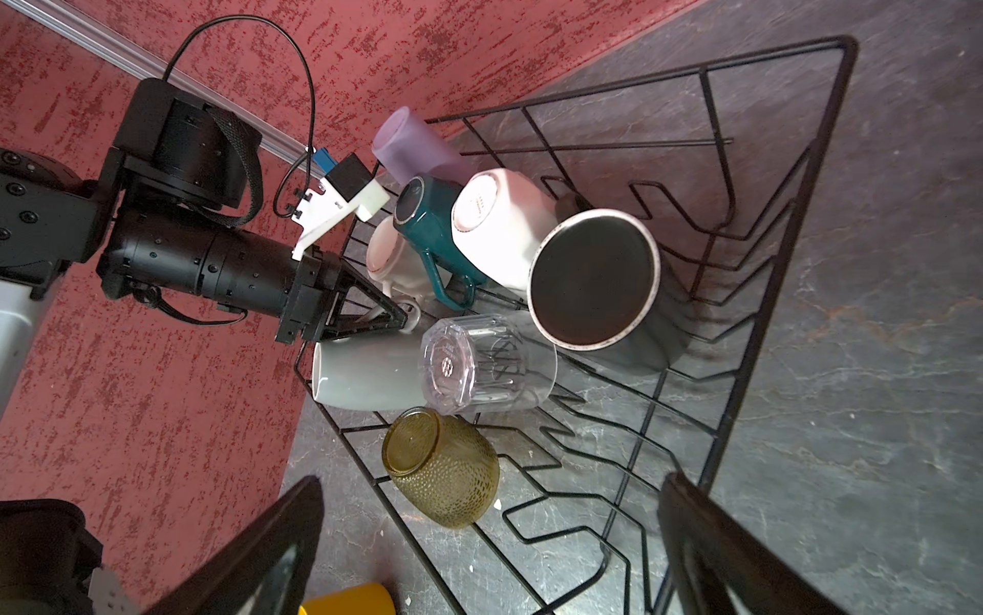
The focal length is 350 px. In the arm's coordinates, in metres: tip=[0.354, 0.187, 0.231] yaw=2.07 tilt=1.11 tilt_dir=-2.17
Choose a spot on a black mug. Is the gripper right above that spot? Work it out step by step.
Black mug: at (609, 302)
Going straight down, the gripper lands at: (692, 483)
Offset right in the image ≈ 0.009 m (as if seen from straight overhead; perspective puts the point's pixel left of the landing spot)
Offset up in the image ≈ 0.084 m
Image right, in the arm's axes = (cos(yaw), sin(yaw)) = (cos(2.07), sin(2.07)) = (-0.479, 0.878)
Image up, in the arm's axes = (-sin(yaw), cos(yaw)) = (-0.878, -0.479)
Move = offset right × image right + offset up × image up = 0.009 × (-0.479, 0.878) + 0.084 × (-0.878, -0.479) = (-0.078, -0.032) m
Target = tip + move = (0.354, 0.187) + (-0.078, -0.032) = (0.276, 0.155) m
Distance to move = √((-0.078)² + (-0.032)²) = 0.084 m
Lined up (within 0.02 m)? 0.084 ≥ 0.02, so no
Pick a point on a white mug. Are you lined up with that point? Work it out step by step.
White mug: at (503, 214)
Going straight down, the gripper lands at: (692, 483)
Offset right in the image ≈ -0.047 m
Offset up in the image ≈ 0.159 m
Image right, in the arm's axes = (cos(yaw), sin(yaw)) = (cos(2.07), sin(2.07)) = (-0.479, 0.878)
Image up, in the arm's axes = (-sin(yaw), cos(yaw)) = (-0.878, -0.479)
Move = offset right × image right + offset up × image up = -0.047 × (-0.479, 0.878) + 0.159 × (-0.878, -0.479) = (-0.117, -0.117) m
Target = tip + move = (0.354, 0.187) + (-0.117, -0.117) = (0.237, 0.070) m
Distance to move = √((-0.117)² + (-0.117)²) = 0.165 m
Lined up (within 0.02 m)? 0.165 ≥ 0.02, so no
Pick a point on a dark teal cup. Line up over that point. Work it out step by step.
Dark teal cup: at (421, 219)
Going straight down, the gripper lands at: (692, 483)
Offset right in the image ≈ -0.140 m
Offset up in the image ≈ 0.204 m
Image right, in the arm's axes = (cos(yaw), sin(yaw)) = (cos(2.07), sin(2.07)) = (-0.479, 0.878)
Image up, in the arm's axes = (-sin(yaw), cos(yaw)) = (-0.878, -0.479)
Move = offset right × image right + offset up × image up = -0.140 × (-0.479, 0.878) + 0.204 × (-0.878, -0.479) = (-0.112, -0.221) m
Target = tip + move = (0.354, 0.187) + (-0.112, -0.221) = (0.242, -0.034) m
Distance to move = √((-0.112)² + (-0.221)²) = 0.248 m
Lined up before the move (within 0.02 m)? 0.248 ≥ 0.02, so no
